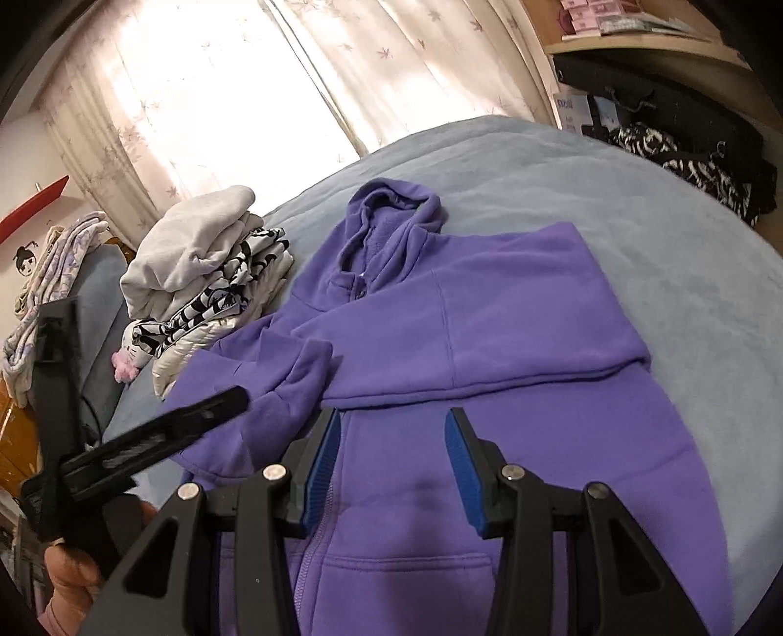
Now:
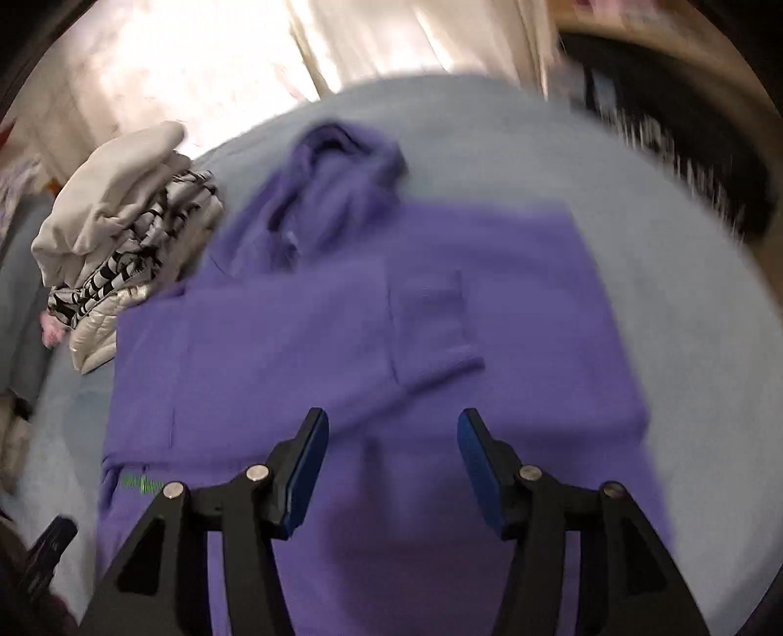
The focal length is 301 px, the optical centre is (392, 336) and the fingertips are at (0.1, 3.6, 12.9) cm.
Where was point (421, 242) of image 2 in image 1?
[464, 266]
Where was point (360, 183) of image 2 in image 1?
[412, 230]
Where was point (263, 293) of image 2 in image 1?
[341, 317]
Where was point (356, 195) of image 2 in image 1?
[409, 239]
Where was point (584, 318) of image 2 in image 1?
[590, 298]
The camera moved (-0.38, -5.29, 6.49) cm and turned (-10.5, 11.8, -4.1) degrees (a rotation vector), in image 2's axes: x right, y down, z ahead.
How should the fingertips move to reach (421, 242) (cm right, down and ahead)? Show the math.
Match in image 1: (464, 266)
Lens distortion: small
Without the rotation = (464, 266) rotated by (10.5, -11.8, 4.1) degrees = (410, 211)
Disparity in y = 211 - 242 = -31 px
Pixels from centre = 211 - 336 = -125 px
Depth = (focal length · move down - pixels from centre · move ahead) / disparity = (301 · (-5.29) - (-125) · 6.49) / (-31) = (-1592.29 - (-811.25)) / (-31) = -781.04 / (-31) = 25.2 cm
Right of the camera ≈ 2.5 cm
Down from the camera ≈ -8.2 cm
From the fingertips = (right, down, depth) - fingertips = (2.5, -8.2, 25.2) - (0.1, 3.6, 12.9) = (2.4, -11.8, 12.3) cm
Between the fingers? no
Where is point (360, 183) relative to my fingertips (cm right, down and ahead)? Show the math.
Match in image 1: (412, 230)
Lens distortion: too large to triangulate
Depth ≈ 28.5 cm
Right of the camera ≈ -3.3 cm
Down from the camera ≈ -16.1 cm
From the fingertips = (right, down, depth) - fingertips = (-3.3, -16.1, 28.5) - (0.1, 3.6, 12.9) = (-3.4, -19.7, 15.6) cm
Between the fingers? no
